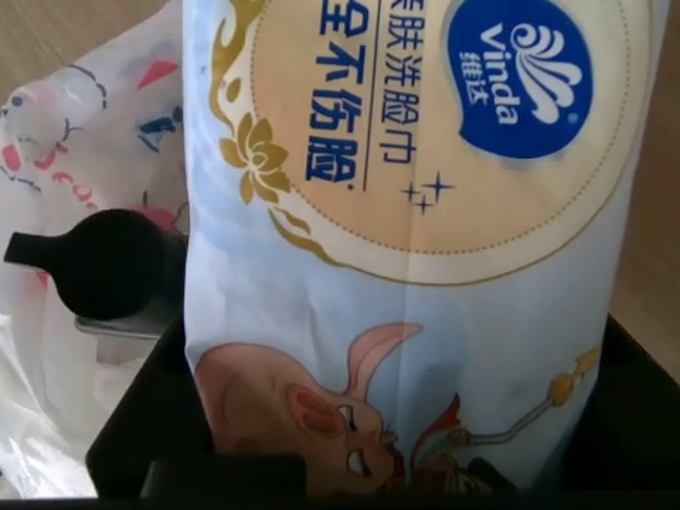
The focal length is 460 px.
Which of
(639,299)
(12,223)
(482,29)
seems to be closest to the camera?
(482,29)

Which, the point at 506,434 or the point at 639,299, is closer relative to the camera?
the point at 506,434

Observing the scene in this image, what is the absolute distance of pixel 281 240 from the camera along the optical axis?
6.5 cm

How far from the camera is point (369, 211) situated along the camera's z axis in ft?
0.204

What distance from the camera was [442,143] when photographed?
0.062 metres

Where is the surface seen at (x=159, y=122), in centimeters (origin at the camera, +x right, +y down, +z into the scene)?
(-9.8, -7.2, 24.9)

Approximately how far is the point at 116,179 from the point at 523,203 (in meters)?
0.227

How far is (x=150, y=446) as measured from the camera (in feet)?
0.227

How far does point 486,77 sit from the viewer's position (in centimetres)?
6.1

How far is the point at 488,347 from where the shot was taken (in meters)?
0.066

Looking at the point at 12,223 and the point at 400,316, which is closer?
the point at 400,316

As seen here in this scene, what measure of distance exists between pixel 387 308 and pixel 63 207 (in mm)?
194

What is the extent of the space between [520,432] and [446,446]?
0.46 inches

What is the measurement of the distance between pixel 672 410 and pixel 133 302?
0.381ft

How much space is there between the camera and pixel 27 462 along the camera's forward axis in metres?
0.144

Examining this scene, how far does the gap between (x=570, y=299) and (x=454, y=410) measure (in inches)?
0.92

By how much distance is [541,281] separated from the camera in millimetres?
65

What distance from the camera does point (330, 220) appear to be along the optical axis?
63 millimetres

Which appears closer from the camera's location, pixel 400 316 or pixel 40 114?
pixel 400 316

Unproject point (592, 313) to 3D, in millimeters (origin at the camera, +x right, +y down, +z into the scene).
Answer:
(38, 9, 69)

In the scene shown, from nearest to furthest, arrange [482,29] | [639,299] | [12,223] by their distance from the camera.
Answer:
[482,29] → [12,223] → [639,299]

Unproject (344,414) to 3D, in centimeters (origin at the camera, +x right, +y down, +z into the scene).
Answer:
(0.1, 2.4, 6.9)
